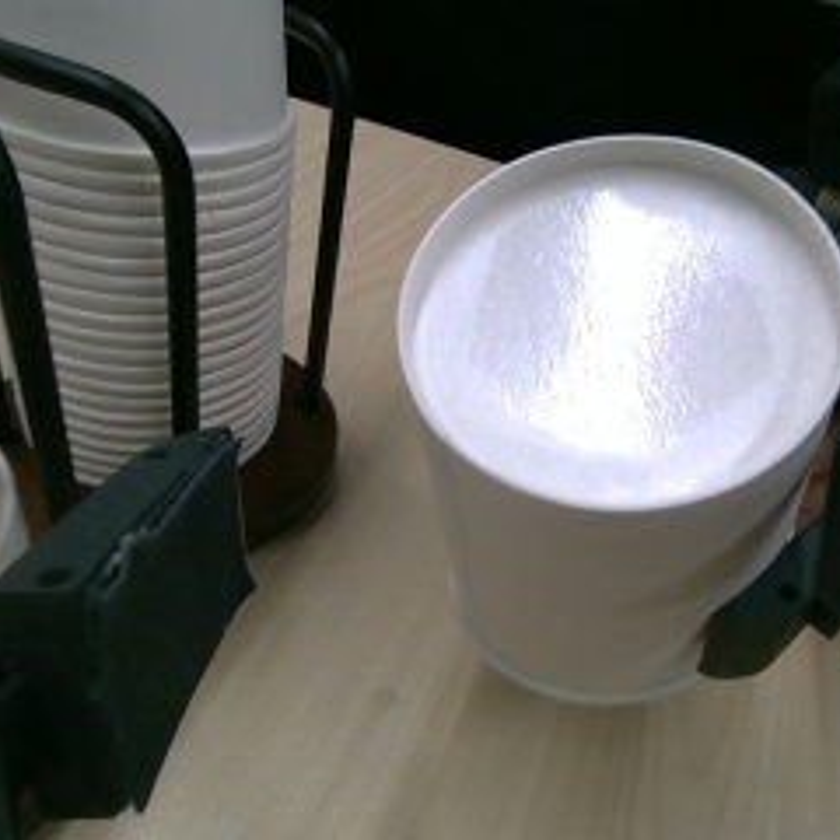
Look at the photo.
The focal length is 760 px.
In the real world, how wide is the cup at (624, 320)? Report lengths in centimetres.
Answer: about 4.5 centimetres
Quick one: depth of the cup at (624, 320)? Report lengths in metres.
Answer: about 0.093 metres
